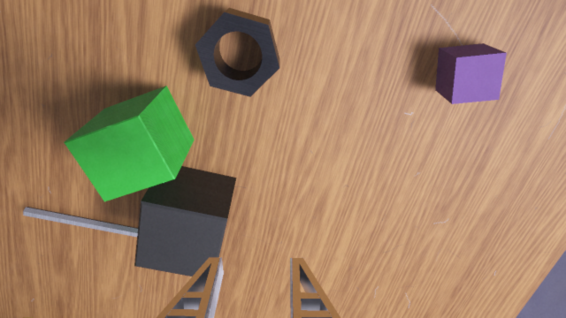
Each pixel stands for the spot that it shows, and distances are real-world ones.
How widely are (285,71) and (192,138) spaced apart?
0.232 feet

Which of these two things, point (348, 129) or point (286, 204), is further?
point (286, 204)

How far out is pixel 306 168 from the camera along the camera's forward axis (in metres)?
0.249

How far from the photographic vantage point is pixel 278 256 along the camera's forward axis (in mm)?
283

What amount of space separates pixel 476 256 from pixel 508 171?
0.237 ft

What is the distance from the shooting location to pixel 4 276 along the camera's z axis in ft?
0.959

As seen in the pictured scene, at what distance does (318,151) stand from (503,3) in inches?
5.07

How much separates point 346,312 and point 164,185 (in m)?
0.185

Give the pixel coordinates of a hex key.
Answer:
(80,221)

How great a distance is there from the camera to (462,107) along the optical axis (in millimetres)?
230

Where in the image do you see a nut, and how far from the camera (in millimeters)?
(227, 73), 206 millimeters

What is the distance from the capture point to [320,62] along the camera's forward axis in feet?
0.713

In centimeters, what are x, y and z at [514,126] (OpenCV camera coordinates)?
(14.3, -2.0, 23.5)

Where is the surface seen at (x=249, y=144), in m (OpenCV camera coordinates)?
(-0.021, -0.009, 0.241)

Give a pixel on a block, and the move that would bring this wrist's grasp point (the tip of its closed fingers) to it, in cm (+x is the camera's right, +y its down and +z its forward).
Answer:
[470, 73], offset (10.4, -7.9, 7.0)

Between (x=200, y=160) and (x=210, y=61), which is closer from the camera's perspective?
(x=210, y=61)

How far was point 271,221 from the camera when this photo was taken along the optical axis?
0.268 meters

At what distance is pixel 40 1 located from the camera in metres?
0.202

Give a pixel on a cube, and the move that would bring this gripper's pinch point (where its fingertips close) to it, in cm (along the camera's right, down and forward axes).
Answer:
[183, 221], offset (-4.6, -0.1, 8.4)

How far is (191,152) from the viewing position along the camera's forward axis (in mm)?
243

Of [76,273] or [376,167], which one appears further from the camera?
[76,273]
